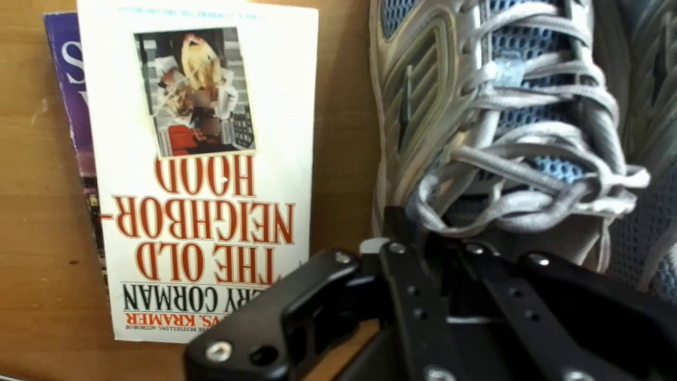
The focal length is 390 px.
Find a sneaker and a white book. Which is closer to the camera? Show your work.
Sneaker: at (506, 172), depth ≈ 12.8 cm
White book: at (201, 64), depth ≈ 17.9 cm
Compare the depths: 12.8 < 17.9
Closer: sneaker
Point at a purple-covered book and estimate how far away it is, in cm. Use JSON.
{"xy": [62, 28], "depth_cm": 18.9}
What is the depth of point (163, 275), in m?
0.21
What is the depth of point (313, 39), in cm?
17.8
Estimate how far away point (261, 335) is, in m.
0.09
